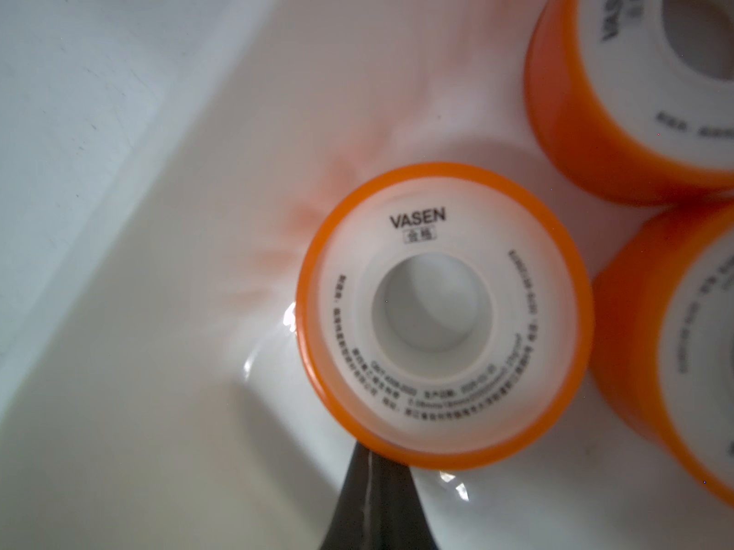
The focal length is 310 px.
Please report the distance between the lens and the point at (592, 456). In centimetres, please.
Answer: about 9.5 cm
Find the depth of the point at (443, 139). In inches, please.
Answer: about 3.8 in
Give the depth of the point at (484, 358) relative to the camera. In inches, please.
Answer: about 3.0 in
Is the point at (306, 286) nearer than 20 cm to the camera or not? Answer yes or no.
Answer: yes
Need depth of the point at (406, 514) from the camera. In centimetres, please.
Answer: about 6.3 cm
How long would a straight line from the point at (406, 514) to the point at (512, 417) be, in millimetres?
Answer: about 31 mm
